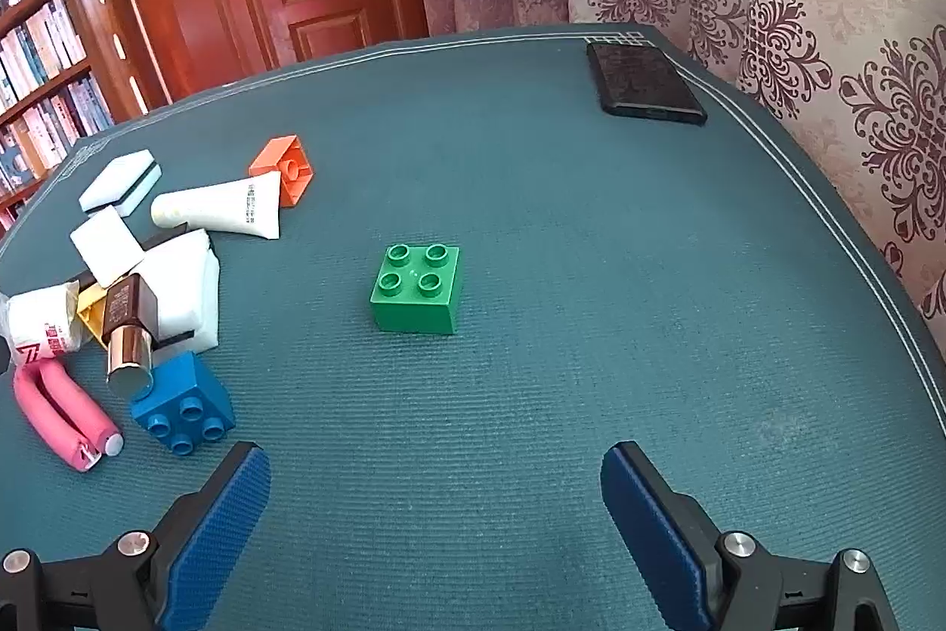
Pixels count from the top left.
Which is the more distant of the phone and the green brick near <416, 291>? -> The phone.
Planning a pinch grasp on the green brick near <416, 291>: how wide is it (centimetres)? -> 3.3 cm.
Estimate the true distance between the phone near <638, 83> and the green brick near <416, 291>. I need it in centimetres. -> 26.6 cm.
